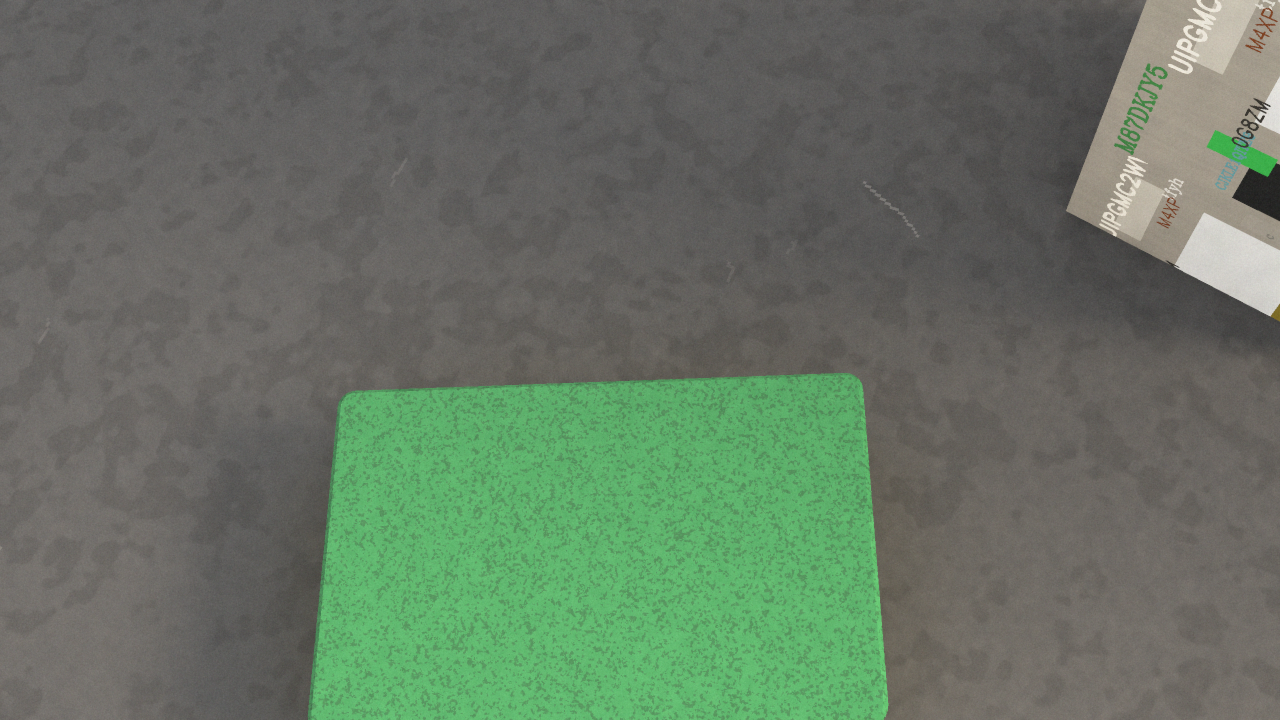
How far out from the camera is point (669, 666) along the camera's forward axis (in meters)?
0.26

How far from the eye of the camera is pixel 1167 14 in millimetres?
261

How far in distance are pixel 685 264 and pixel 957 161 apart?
0.237 feet

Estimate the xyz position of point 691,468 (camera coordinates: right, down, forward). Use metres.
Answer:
(0.010, 0.022, 0.279)

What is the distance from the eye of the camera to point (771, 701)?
0.845 ft

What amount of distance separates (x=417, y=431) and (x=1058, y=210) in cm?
16.1

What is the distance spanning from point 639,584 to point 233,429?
113 mm

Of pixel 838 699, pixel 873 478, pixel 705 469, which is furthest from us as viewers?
pixel 873 478

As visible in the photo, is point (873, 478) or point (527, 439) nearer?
point (527, 439)

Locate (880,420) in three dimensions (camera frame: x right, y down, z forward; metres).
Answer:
(0.054, 0.014, 0.312)

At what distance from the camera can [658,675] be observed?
26.1 cm

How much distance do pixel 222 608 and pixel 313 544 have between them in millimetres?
24

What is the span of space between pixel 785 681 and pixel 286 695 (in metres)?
0.11

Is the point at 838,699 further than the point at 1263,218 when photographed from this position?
No

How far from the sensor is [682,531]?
0.27 metres

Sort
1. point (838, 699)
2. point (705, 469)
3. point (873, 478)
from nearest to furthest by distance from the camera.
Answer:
point (838, 699), point (705, 469), point (873, 478)

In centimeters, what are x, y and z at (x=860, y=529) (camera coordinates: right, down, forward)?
(4.3, 3.3, 27.0)

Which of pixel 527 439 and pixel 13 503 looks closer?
pixel 527 439

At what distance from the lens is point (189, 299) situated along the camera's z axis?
0.34m

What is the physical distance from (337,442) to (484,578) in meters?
0.04

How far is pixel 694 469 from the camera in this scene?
278mm

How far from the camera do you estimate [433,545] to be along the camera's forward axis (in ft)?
0.91

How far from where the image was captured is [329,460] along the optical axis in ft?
1.04
